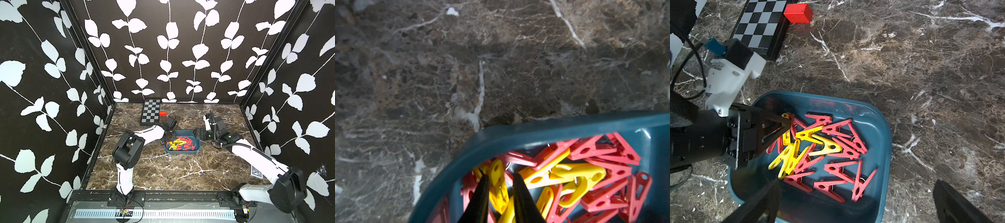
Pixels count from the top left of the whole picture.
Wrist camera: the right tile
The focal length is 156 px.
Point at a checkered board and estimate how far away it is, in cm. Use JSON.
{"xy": [765, 12], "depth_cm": 39.3}
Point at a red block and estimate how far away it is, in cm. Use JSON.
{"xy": [797, 12], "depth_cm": 36.3}
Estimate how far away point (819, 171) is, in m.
0.274
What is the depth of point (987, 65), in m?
0.257
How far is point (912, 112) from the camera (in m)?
0.265
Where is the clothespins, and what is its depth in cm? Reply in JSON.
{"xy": [827, 146], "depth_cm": 26.9}
